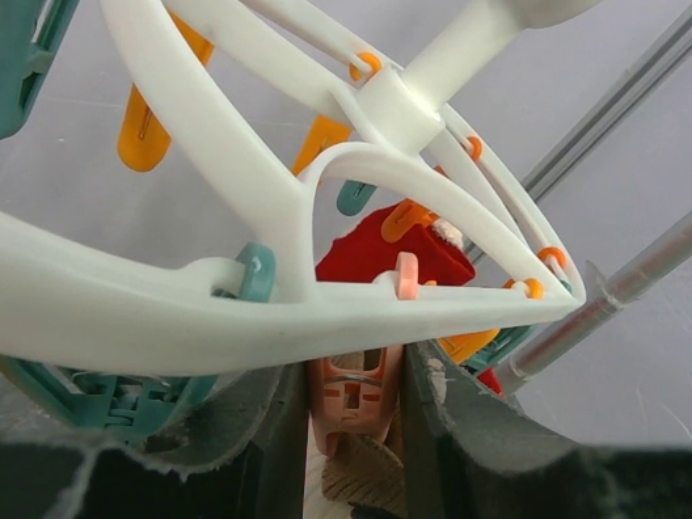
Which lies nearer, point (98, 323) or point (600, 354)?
point (98, 323)

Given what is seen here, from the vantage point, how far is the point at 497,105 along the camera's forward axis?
62.1cm

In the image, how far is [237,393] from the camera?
0.095 m

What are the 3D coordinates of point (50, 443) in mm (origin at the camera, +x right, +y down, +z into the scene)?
(-18, 11, 34)

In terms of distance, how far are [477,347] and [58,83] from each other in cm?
36.0

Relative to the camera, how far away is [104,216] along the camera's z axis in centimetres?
53.2

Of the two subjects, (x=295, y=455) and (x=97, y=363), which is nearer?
(x=97, y=363)

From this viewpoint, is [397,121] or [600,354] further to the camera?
[600,354]

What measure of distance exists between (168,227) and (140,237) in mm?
29

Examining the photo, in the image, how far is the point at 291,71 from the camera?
15.0 cm

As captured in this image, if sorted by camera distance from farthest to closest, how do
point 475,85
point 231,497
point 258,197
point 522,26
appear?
point 475,85, point 522,26, point 258,197, point 231,497

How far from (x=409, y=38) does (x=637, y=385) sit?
50.0 centimetres

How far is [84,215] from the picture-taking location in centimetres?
52.0

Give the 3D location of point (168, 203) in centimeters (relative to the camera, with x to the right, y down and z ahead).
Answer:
(-17.0, -5.4, 55.0)

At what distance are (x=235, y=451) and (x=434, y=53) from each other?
0.114m

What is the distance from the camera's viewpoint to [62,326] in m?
0.066

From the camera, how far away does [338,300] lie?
0.312ft

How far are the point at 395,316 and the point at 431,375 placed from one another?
12mm

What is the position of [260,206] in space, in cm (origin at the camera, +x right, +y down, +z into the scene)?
(-1.4, -0.8, 9.1)

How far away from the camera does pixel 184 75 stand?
0.296 ft

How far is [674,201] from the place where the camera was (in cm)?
63.9

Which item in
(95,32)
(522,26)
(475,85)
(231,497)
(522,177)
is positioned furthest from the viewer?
(522,177)

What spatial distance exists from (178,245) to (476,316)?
520 millimetres
